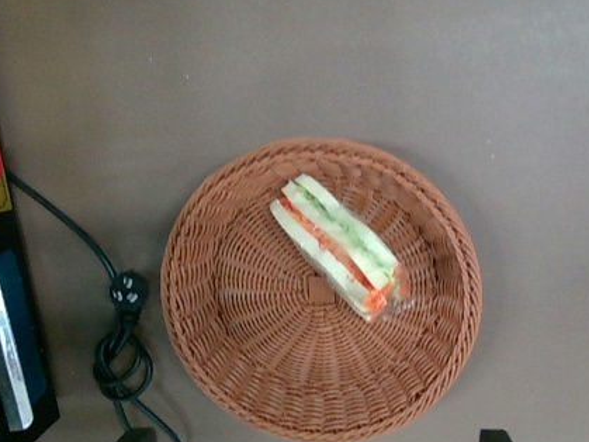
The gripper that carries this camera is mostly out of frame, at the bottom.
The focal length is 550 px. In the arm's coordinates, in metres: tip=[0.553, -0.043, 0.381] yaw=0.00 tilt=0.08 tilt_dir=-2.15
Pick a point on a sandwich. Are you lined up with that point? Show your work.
Sandwich: at (339, 248)
Spot straight below the gripper: (361, 245)
Error right in the image ~ -0.018 m
Error up in the image ~ -0.003 m
Image right, in the arm's axes = (cos(yaw), sin(yaw)) = (cos(0.00), sin(0.00)) = (1.000, 0.000)
Image up, in the arm's axes = (-sin(yaw), cos(yaw)) = (0.000, 1.000)
Move = error right * image right + error up * image up = -0.018 * (1.000, 0.000) + (-0.003) * (0.000, 1.000) = (-0.018, -0.003) m
New position = tip + move = (0.553, -0.043) + (-0.018, -0.003) = (0.535, -0.046) m
Distance to move = sqrt((-0.018)**2 + (-0.003)**2) = 0.018 m
Lined up (within 0.02 m)? 0.018 < 0.02, so yes
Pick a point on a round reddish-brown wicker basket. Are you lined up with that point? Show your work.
Round reddish-brown wicker basket: at (205, 338)
Spot straight below the gripper: (361, 245)
Error right in the image ~ -0.157 m
Error up in the image ~ -0.105 m
Image right, in the arm's axes = (cos(yaw), sin(yaw)) = (cos(0.00), sin(0.00)) = (1.000, 0.000)
Image up, in the arm's axes = (-sin(yaw), cos(yaw)) = (0.000, 1.000)
Move = error right * image right + error up * image up = -0.157 * (1.000, 0.000) + (-0.105) * (0.000, 1.000) = (-0.157, -0.105) m
New position = tip + move = (0.553, -0.043) + (-0.157, -0.105) = (0.396, -0.148) m
Distance to move = sqrt((-0.157)**2 + (-0.105)**2) = 0.189 m
Lined up (within 0.02 m)? 0.189 >= 0.02, so no
